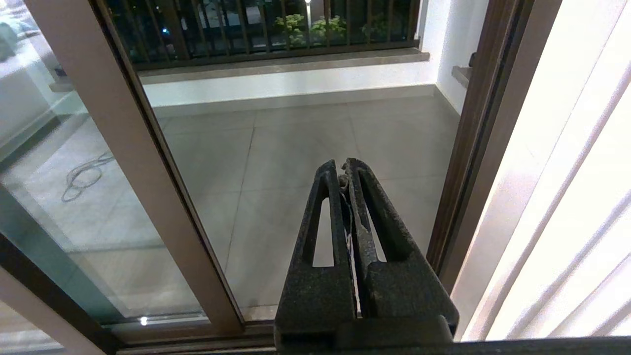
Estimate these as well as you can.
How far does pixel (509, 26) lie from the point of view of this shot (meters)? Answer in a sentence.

Looking through the camera, pixel (509, 26) is about 0.395 meters away.

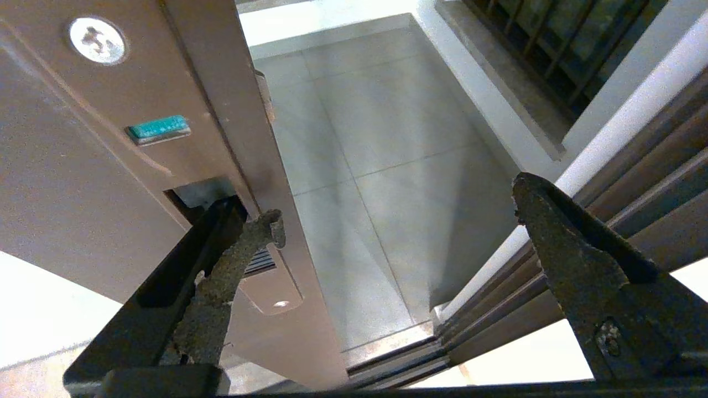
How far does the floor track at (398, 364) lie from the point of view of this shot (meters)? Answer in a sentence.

Looking through the camera, the floor track at (398, 364) is about 1.103 meters away.

